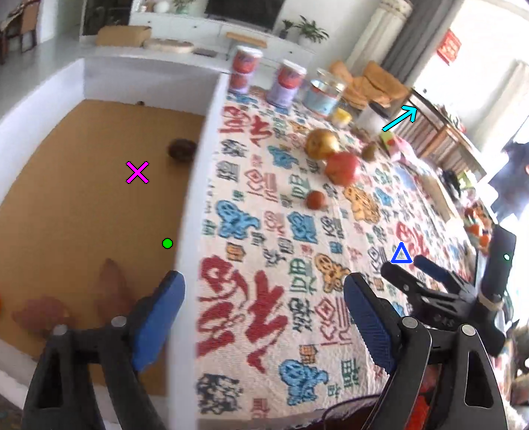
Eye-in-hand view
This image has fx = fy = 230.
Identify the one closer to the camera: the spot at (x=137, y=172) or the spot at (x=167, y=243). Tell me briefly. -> Should be the spot at (x=167, y=243).
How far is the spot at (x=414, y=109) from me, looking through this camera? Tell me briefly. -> Somewhere near 187.3 centimetres.
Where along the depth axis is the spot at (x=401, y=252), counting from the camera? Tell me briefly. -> 38.6 centimetres.
